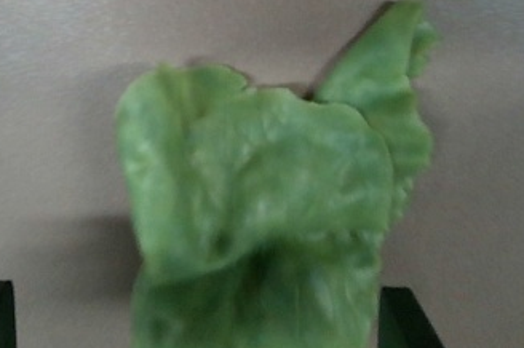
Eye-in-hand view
Is the lettuce at column 256, row 219 left or right of the robot hand? Answer in a sentence.
Answer: To reach the lettuce at column 256, row 219, the hand has to go right.
Depth estimate for the lettuce at column 256, row 219, please. Round it. Answer in a sentence.
Answer: The z-distance from the camera to the lettuce at column 256, row 219 is 0.16 meters.
Should the gripper go up or down in the onboard camera view so it's aimed squarely at the lettuce at column 256, row 219? Answer in a sentence.
Answer: To point straight at the lettuce at column 256, row 219, the robot's hand shifts in its camera picture up.
